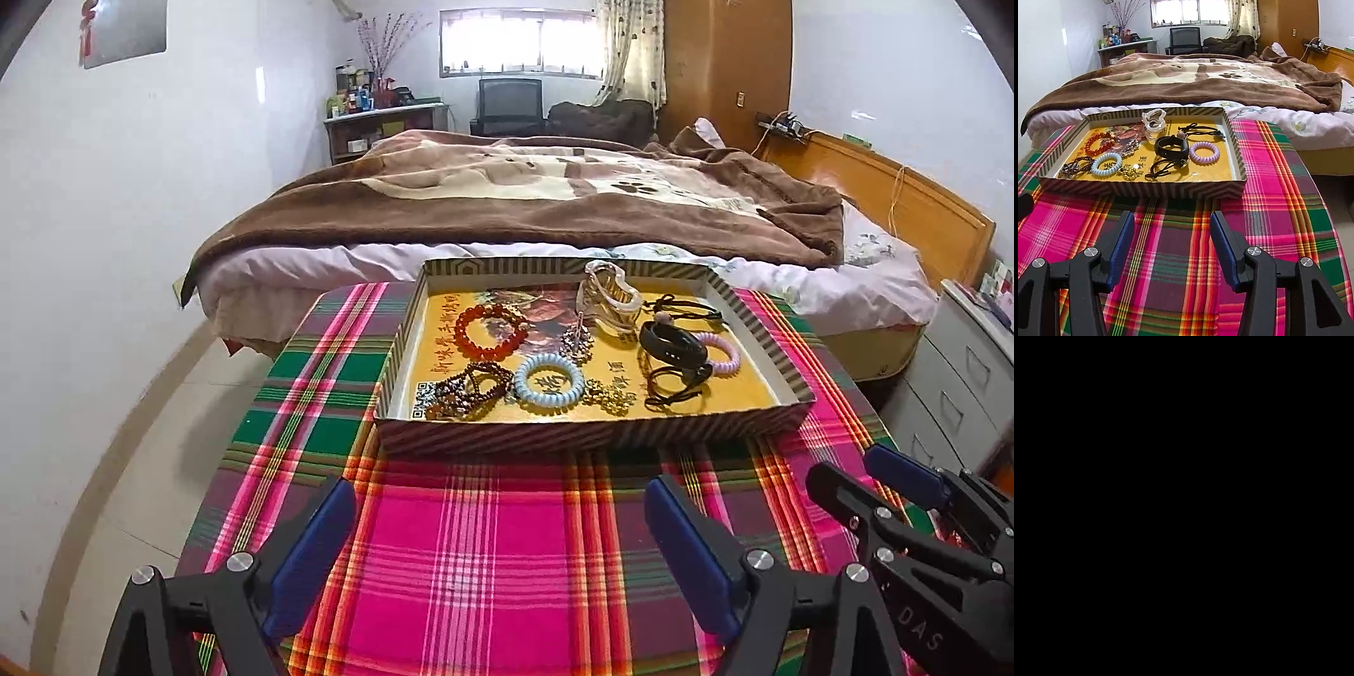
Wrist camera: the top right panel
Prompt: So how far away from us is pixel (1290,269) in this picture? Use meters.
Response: about 0.07 meters

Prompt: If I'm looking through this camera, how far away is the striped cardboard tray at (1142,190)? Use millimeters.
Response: about 229 millimeters

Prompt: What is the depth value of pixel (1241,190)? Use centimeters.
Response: about 23 centimeters

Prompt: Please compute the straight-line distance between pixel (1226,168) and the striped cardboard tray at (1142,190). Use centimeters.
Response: about 13 centimeters

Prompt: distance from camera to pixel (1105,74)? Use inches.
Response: about 36 inches

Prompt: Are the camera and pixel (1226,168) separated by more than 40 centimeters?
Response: no

